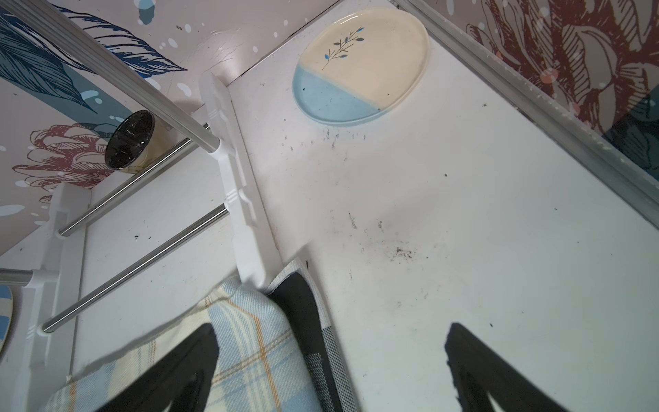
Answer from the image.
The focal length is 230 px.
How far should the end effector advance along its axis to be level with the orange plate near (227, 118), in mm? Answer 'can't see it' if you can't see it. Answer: can't see it
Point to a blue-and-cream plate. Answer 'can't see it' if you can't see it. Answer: (359, 64)
